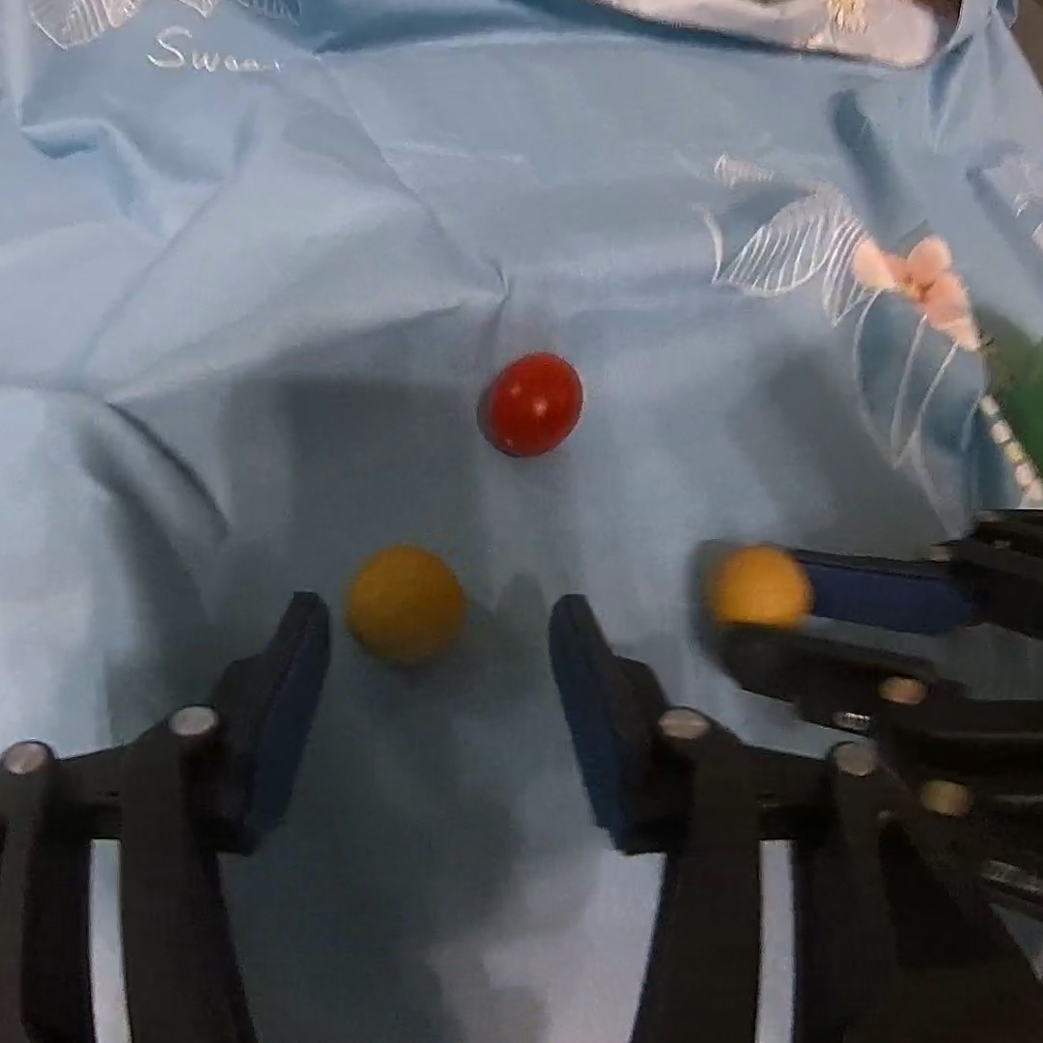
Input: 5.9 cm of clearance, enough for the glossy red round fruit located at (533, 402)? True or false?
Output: true
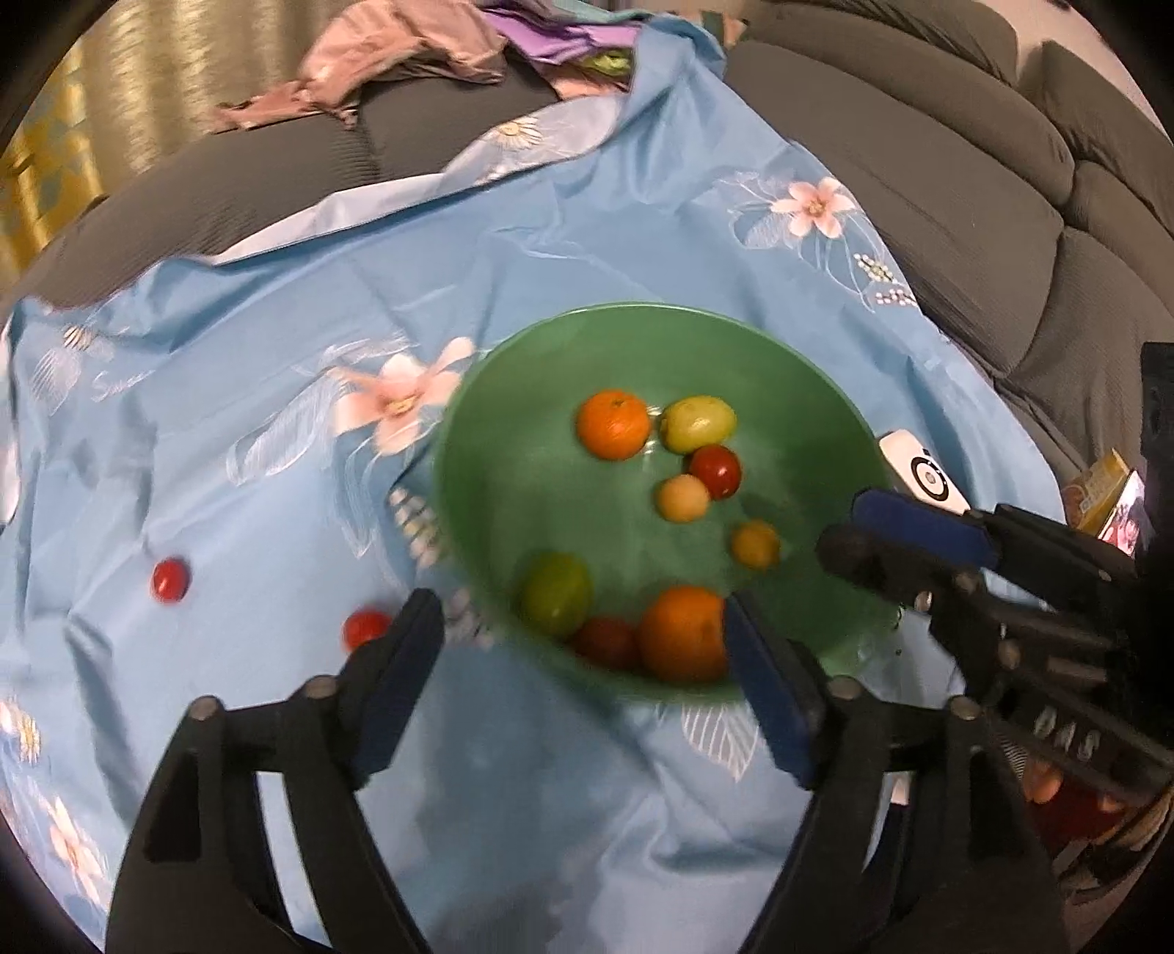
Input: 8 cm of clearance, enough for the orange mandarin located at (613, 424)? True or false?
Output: true
